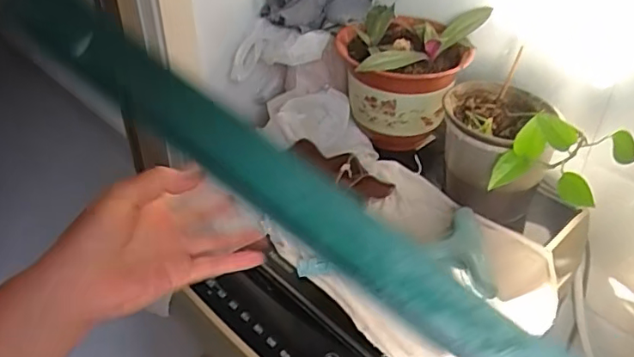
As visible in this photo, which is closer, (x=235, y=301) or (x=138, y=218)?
(x=138, y=218)

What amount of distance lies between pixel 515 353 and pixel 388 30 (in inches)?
34.98

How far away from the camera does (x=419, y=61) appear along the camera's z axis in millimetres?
881

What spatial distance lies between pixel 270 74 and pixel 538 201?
545 mm

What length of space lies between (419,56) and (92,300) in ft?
2.13

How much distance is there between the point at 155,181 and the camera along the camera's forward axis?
0.41m

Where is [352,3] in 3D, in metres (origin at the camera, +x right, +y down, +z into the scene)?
(0.066, -0.321, 1.019)

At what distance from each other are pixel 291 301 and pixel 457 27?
524mm

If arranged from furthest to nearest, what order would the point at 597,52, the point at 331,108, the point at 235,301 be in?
1. the point at 597,52
2. the point at 331,108
3. the point at 235,301

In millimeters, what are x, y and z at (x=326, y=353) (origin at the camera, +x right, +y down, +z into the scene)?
(11, 219, 686)

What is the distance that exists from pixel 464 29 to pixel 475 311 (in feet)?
2.74

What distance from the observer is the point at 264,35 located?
1.02 meters

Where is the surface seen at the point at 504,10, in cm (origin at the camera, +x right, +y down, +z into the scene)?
(38.4, -34.3, 112.1)

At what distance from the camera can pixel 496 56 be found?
0.98m

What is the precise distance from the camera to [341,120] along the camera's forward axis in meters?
1.01

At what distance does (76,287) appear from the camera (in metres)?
0.38

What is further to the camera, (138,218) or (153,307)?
(153,307)

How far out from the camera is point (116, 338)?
1.58 m

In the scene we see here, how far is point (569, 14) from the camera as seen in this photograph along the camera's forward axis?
1.15 metres

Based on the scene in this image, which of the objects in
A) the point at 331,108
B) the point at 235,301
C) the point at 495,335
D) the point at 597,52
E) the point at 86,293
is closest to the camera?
the point at 495,335

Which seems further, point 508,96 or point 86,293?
point 508,96

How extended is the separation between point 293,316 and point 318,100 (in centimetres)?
43.1

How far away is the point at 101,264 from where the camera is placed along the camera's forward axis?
39.8 cm
